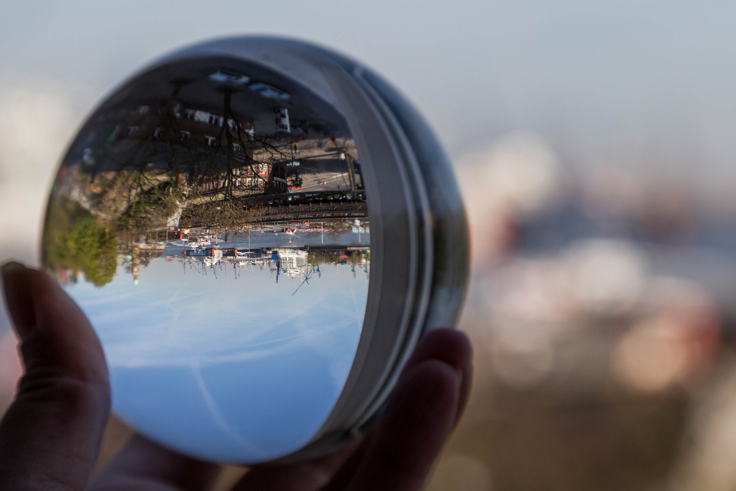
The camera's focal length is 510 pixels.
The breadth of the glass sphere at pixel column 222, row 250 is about 78 mm.
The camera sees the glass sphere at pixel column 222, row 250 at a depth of 92 mm.
